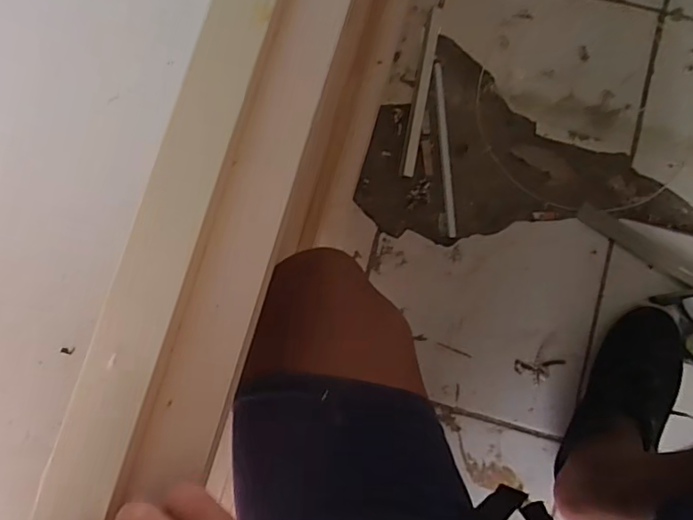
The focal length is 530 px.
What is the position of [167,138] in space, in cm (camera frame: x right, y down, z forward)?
(-10.8, -7.4, 32.0)

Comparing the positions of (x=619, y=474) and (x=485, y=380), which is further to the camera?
(x=485, y=380)

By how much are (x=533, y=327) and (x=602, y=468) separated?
0.185 m

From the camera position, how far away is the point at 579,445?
2.007 ft

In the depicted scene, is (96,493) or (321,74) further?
(321,74)

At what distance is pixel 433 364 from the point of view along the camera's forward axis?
2.259 feet

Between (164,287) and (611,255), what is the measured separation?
0.598 meters

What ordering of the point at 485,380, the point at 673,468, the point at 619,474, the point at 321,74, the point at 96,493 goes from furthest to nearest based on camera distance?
1. the point at 485,380
2. the point at 619,474
3. the point at 673,468
4. the point at 321,74
5. the point at 96,493

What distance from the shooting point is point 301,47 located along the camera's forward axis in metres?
0.341

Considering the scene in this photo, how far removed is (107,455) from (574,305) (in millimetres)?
587

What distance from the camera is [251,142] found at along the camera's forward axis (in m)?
0.334

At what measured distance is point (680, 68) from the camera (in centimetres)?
74.2

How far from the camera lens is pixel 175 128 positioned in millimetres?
319

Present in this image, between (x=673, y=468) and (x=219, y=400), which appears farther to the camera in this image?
(x=673, y=468)

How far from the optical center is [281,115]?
33.6 cm

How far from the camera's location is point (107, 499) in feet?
0.954

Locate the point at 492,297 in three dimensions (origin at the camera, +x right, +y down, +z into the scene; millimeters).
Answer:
(191, 50, 694)

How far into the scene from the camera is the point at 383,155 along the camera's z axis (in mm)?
741

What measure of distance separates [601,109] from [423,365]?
17.00 inches

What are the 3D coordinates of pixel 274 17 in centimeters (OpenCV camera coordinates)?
(-4.6, -15.7, 34.1)

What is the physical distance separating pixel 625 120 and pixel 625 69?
7.9cm

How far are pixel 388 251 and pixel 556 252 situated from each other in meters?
0.222

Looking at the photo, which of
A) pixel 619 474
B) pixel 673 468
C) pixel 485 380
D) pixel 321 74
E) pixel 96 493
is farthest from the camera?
pixel 485 380
